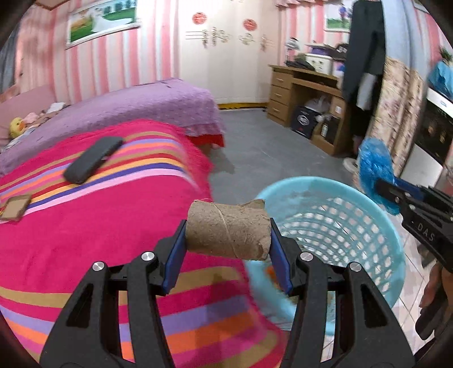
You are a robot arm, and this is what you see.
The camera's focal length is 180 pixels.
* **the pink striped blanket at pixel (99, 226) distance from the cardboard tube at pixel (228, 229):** 17 cm.
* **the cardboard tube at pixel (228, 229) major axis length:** 5 cm.
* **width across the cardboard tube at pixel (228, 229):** 3 cm.
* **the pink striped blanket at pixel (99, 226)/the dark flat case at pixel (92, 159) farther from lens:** The dark flat case.
